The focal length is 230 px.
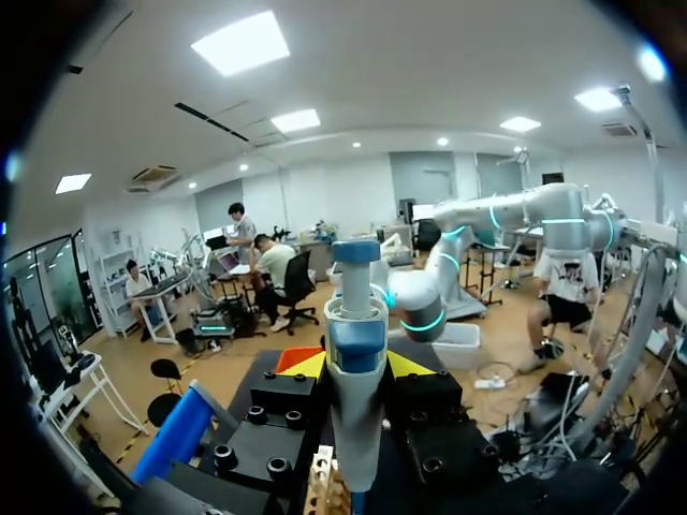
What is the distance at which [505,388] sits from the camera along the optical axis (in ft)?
3.979

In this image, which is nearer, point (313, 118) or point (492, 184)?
point (313, 118)

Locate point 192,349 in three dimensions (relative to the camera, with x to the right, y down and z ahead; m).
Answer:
(-1.860, 0.936, 2.023)

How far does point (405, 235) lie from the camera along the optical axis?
4739 millimetres

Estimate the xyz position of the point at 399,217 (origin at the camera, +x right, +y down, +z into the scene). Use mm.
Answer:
(1106, -1231, 5370)

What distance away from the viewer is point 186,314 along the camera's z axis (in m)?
3.253

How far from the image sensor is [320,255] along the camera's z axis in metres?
4.041

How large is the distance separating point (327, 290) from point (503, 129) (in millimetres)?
4530

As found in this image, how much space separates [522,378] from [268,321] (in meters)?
2.880

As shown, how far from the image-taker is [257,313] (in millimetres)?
3024

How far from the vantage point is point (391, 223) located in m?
5.432

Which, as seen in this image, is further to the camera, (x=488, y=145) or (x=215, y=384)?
(x=488, y=145)

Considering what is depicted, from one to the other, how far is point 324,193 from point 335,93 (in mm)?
3170

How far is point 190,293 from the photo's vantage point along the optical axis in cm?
441.1

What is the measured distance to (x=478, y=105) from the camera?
7.331 feet

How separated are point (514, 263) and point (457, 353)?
7.724ft

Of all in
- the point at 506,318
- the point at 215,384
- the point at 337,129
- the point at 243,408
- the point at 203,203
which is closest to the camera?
the point at 243,408

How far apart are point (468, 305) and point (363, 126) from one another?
3.158 m

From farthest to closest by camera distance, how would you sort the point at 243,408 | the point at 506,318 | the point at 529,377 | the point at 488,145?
1. the point at 488,145
2. the point at 506,318
3. the point at 529,377
4. the point at 243,408

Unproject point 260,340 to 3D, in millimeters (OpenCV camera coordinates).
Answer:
(-1071, 830, 2359)

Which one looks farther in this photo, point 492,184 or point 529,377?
point 492,184

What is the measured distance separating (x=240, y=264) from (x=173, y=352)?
59.66 inches

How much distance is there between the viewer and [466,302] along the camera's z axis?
2.418 meters
